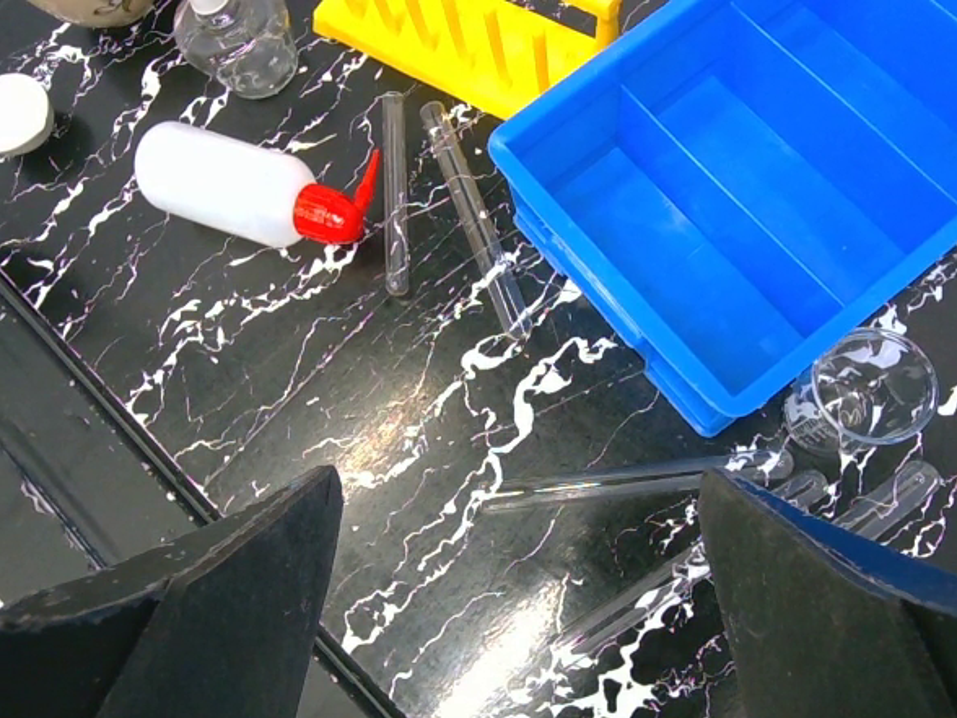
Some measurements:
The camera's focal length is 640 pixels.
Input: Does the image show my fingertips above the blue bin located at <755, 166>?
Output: no
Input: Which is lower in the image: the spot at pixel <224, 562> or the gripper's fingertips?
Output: the spot at pixel <224, 562>
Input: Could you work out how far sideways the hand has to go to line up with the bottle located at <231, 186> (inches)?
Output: left 7.1
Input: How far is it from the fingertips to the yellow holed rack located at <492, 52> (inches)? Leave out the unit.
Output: 14.1
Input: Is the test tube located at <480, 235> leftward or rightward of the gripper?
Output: left
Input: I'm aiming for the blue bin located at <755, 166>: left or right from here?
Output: right
